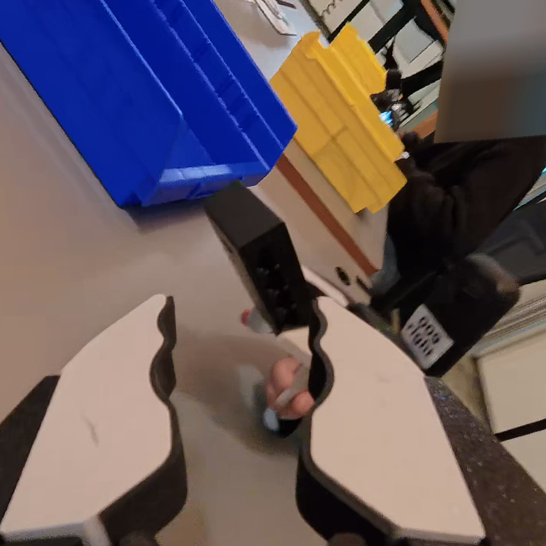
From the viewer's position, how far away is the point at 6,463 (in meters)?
0.062

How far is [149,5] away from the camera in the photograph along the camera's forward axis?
48.4 cm

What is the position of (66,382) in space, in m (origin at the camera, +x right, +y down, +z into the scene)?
(-0.047, 0.025, 0.082)

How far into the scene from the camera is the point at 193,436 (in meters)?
0.260

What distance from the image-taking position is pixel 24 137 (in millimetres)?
302

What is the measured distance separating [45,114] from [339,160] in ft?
1.638

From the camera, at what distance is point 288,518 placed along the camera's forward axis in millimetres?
279

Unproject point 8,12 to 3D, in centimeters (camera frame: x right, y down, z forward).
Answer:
(-20.6, -19.4, 32.4)

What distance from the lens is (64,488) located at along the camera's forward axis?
0.059 metres

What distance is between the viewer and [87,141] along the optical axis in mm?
327

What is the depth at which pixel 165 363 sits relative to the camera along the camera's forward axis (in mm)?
95

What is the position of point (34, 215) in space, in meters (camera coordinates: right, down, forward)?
(-0.165, -0.036, 0.269)

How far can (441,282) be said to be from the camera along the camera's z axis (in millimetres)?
298
